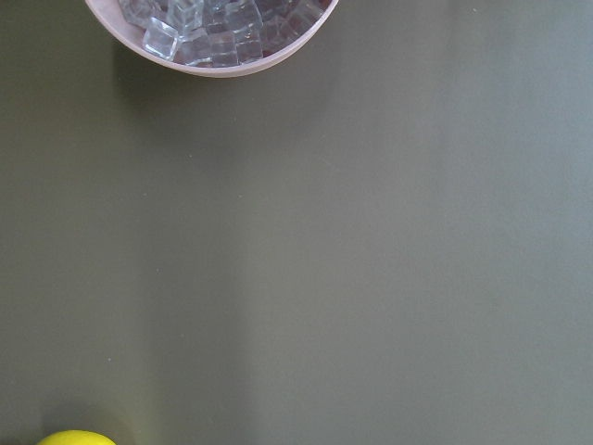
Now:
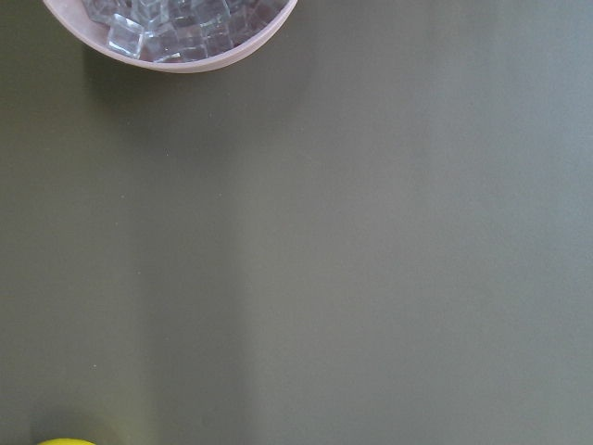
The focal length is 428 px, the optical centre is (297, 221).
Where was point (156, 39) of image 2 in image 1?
[189, 43]
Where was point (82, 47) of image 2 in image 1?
[115, 47]
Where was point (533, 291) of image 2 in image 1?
[540, 302]
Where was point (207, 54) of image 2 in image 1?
[237, 59]
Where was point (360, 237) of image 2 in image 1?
[376, 243]
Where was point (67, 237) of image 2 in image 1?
[88, 232]
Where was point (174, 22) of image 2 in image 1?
[207, 28]
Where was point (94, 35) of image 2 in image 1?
[130, 36]
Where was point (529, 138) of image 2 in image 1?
[542, 154]
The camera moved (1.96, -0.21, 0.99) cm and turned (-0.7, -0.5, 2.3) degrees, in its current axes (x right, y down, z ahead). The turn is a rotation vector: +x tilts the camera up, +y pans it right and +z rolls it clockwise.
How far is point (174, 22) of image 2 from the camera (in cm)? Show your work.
Same point in image 1: (207, 28)
Lens distortion: small
Without the rotation = (207, 28) rotated by (0.7, 0.5, -2.3) degrees = (203, 26)
Disparity in x = 203 − 174 = 29 px
Pixels from centre = 203 − 297 = -94 px
Depth = (focal length × move right − pixels from centre × move ahead) ÷ disparity = (428 × 1.96 − (-94) × 0.99) ÷ 29 = (838.88 − (-93.06)) ÷ 29 = 931.94 ÷ 29 = 32.1 cm
